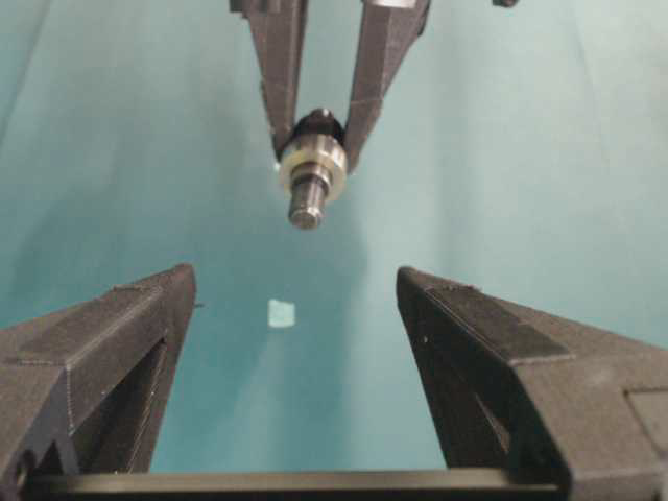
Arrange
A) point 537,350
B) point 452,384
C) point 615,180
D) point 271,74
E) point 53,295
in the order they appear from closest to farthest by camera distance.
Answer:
point 537,350, point 452,384, point 271,74, point 53,295, point 615,180

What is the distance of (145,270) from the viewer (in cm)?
32.0

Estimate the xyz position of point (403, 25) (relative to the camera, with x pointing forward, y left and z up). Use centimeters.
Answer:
(24.0, -3.0, 8.0)

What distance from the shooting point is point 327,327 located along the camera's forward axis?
1.035 ft

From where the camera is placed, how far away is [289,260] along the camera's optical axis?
13.09 inches

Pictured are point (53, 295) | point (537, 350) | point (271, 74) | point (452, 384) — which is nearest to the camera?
point (537, 350)

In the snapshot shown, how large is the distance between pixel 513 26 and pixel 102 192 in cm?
28.9

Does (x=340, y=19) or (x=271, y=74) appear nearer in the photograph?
(x=271, y=74)

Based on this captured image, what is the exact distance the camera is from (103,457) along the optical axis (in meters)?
0.12

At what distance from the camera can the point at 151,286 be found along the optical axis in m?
0.13

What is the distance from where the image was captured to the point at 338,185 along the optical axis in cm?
25.3

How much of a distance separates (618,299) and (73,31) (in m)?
0.35

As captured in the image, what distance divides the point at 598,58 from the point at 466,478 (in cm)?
43.2

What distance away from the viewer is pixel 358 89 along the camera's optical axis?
24.8 cm

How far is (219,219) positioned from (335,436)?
0.12m

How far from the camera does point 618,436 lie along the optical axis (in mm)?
70

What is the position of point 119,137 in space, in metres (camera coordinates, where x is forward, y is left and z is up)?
(0.362, 0.110, 0.059)

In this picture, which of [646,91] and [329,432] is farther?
[646,91]

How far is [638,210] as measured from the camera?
37.6cm

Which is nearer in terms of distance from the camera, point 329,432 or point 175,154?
point 329,432

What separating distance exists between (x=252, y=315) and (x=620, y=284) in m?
0.19

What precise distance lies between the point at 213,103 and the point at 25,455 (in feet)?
1.08

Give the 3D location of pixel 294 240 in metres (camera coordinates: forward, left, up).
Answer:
(0.339, 0.014, 0.003)
